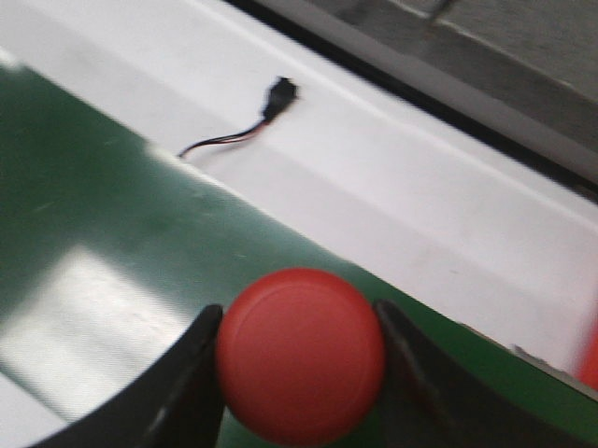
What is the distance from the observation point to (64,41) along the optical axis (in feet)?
1.313

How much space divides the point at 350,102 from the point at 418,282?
0.538 feet

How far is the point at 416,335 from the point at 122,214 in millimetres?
221

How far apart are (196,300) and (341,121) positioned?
0.207 metres

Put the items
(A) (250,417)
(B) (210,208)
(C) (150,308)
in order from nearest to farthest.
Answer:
(A) (250,417)
(C) (150,308)
(B) (210,208)

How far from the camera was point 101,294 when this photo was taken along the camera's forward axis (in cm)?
25.4

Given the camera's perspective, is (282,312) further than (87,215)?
No

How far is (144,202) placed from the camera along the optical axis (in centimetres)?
27.6

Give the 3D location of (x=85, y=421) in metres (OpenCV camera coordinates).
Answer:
(-0.030, 0.030, 0.067)

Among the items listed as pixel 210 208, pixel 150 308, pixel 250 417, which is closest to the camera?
pixel 250 417

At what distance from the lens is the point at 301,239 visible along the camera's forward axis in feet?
0.896

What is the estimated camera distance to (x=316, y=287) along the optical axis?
9.8cm

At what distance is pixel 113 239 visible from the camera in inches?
10.47

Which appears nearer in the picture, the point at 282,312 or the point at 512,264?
the point at 282,312

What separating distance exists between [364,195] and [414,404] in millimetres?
293

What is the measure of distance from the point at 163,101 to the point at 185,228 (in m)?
0.160

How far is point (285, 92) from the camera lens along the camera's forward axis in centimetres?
38.5

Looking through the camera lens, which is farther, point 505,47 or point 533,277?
point 533,277

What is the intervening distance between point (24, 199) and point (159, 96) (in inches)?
5.99

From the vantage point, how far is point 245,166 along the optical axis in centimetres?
36.8

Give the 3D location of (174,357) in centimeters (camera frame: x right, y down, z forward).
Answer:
(-2.3, 2.7, 8.6)

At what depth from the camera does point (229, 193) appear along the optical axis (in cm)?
28.1

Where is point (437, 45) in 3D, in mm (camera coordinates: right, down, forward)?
(100, -119, 327)
